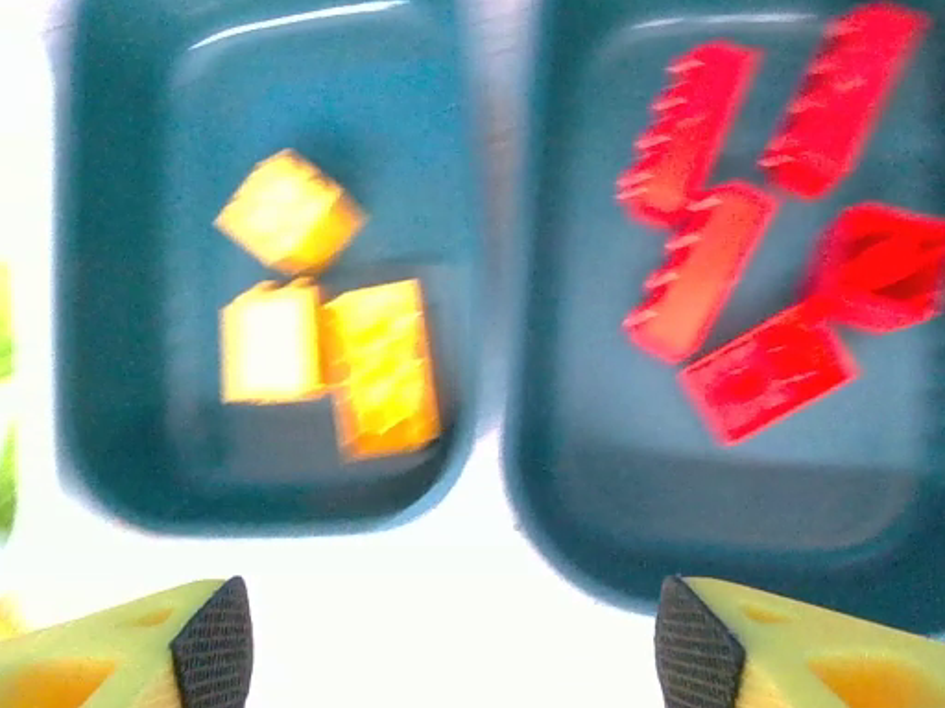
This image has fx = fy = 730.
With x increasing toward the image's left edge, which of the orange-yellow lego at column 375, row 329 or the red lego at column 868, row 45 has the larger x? the orange-yellow lego
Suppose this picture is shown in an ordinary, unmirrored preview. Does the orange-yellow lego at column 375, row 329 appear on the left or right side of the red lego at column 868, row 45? left
